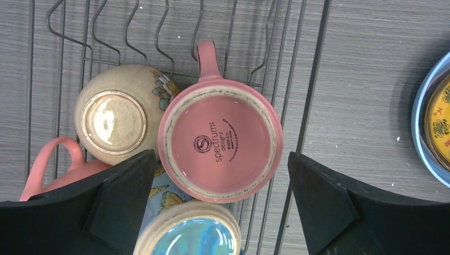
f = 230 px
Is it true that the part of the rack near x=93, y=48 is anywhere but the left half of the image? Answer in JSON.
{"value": "no"}
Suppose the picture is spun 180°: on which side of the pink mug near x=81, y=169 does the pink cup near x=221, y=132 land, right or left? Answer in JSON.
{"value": "left"}
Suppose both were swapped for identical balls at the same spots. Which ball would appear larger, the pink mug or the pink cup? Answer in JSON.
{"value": "the pink cup"}
